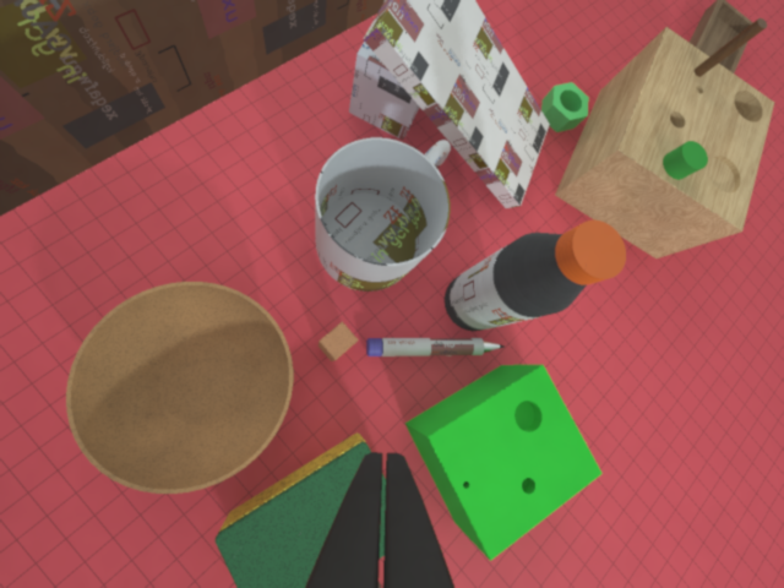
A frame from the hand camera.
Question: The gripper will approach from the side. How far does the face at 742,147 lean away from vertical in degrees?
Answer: 90

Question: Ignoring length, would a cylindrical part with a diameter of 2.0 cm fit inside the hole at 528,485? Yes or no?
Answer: No.

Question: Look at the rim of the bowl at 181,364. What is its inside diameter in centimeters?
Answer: 11.8

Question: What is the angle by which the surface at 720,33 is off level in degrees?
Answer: 0

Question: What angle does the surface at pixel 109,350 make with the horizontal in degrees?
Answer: 66

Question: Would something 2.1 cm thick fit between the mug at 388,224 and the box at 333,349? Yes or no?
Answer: Yes.

